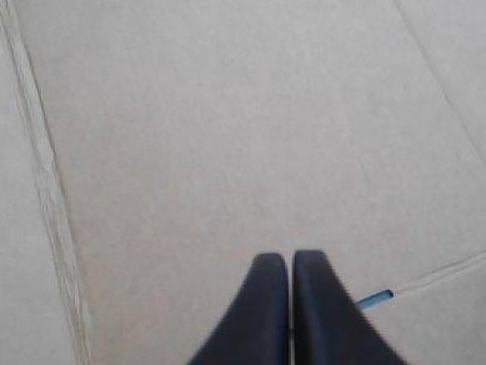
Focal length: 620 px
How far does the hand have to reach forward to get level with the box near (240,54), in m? 0.189
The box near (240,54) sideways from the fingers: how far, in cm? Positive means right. -2.1
